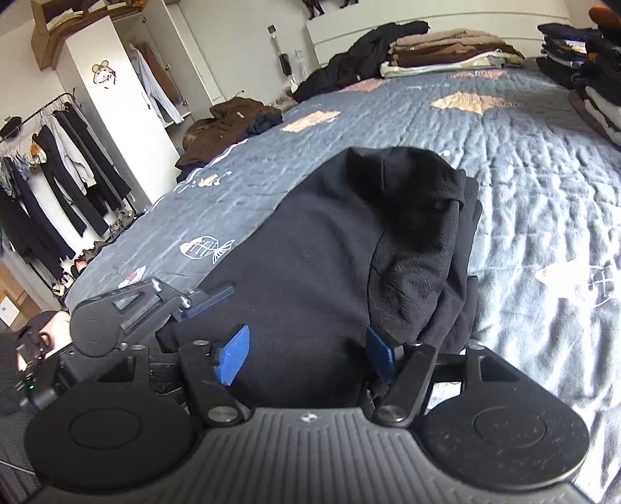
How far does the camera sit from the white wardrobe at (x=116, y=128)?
152.1 centimeters
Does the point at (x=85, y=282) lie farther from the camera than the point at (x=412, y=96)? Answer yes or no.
no
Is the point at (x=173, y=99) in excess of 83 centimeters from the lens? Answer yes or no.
yes
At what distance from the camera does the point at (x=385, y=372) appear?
10.0 centimeters
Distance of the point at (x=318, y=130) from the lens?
76.2 centimeters
